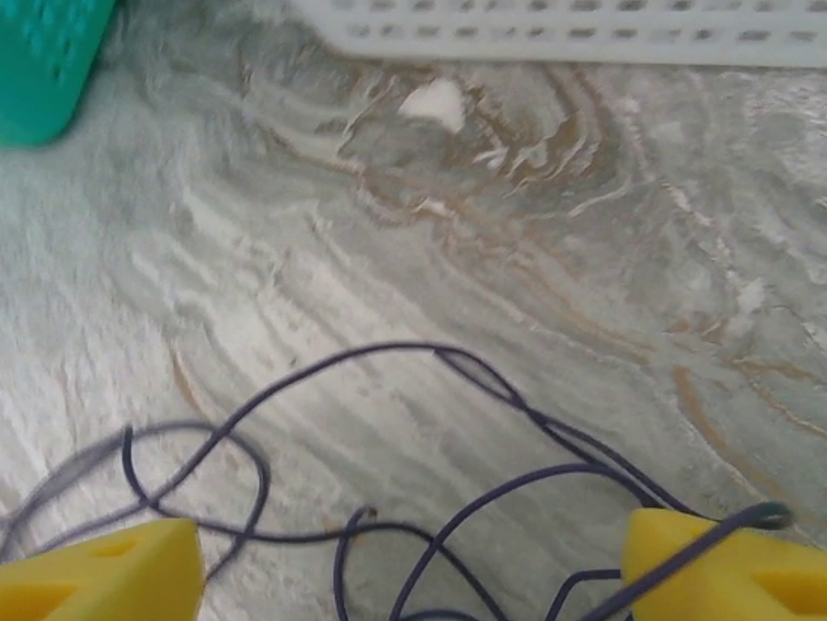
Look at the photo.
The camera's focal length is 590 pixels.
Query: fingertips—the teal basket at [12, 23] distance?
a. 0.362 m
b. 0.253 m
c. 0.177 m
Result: c
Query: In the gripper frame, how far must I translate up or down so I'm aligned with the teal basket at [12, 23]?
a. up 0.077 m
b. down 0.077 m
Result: a
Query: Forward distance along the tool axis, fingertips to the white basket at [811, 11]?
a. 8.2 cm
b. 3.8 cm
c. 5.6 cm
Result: a
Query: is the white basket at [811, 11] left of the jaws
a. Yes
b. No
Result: b
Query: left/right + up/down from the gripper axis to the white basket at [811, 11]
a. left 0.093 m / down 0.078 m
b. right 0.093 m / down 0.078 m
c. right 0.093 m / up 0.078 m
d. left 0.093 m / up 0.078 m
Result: c
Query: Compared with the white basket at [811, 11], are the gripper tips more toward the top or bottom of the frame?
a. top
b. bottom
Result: b
